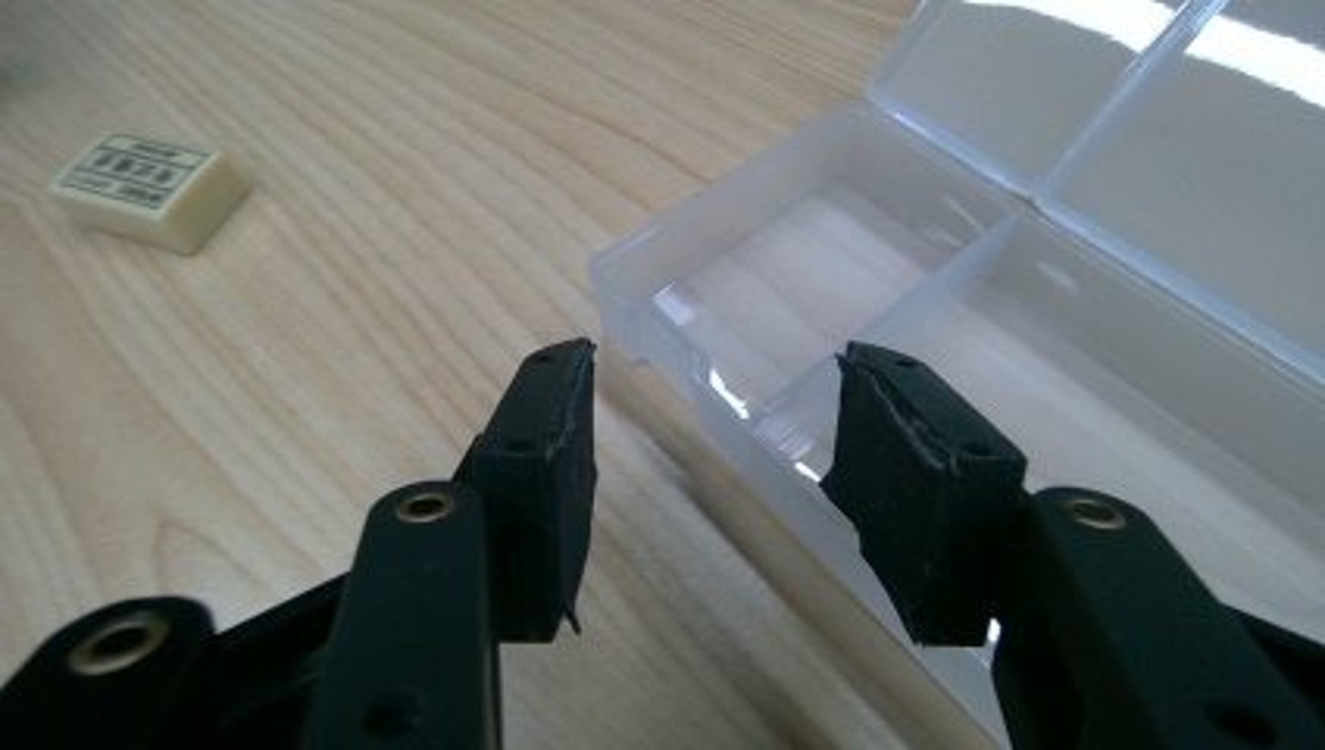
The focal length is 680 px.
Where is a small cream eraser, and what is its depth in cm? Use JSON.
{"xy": [154, 192], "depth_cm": 14.6}
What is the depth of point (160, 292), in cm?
14.7
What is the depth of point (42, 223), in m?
0.160
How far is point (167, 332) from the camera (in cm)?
14.1
